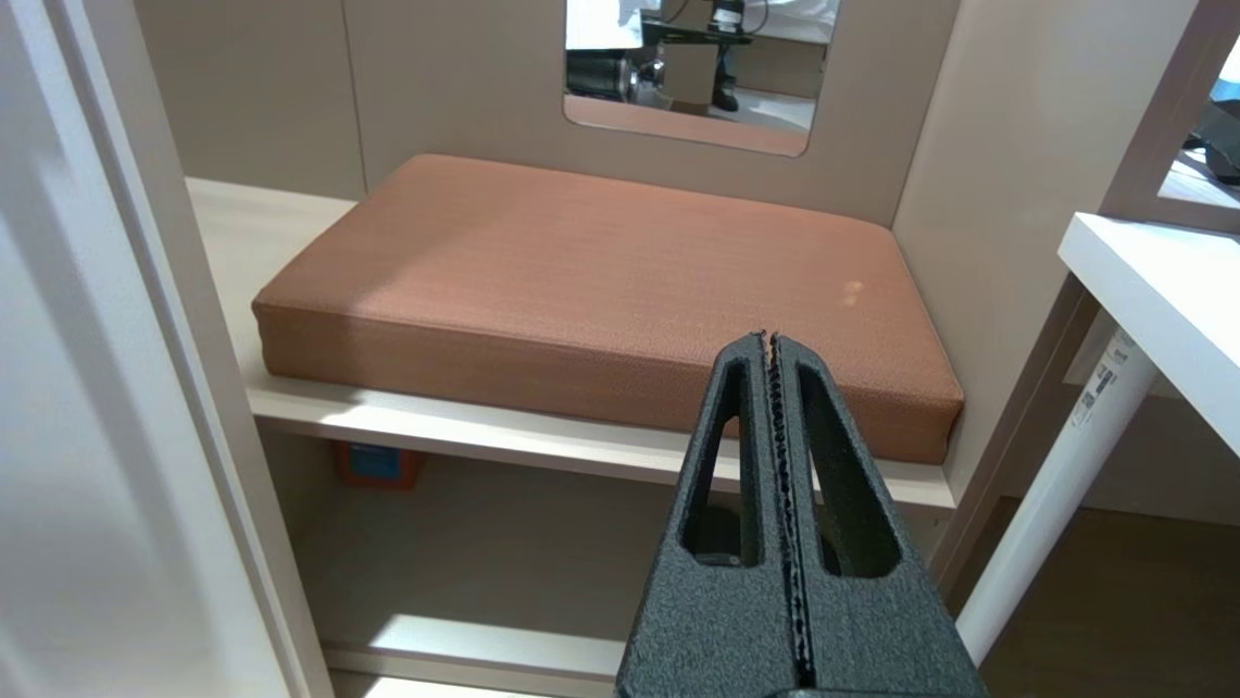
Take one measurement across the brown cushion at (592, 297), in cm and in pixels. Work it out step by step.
Actual size: about 67.0 cm
Edge pixels: (295, 256), (942, 347)
Size in pixels = sqrt((942 - 295)^2 + (347 - 256)^2) = 653 px
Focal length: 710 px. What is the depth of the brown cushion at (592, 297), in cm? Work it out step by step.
Depth = focal length * actual size / size in pixels = 710 * 67.0 / 653 = 72.8 cm
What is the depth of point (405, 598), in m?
0.908
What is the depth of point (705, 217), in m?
0.930
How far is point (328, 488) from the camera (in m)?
0.995
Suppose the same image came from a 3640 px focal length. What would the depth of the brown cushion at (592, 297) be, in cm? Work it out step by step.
Depth = focal length * actual size / size in pixels = 3640 * 67.0 / 653 = 373.5 cm
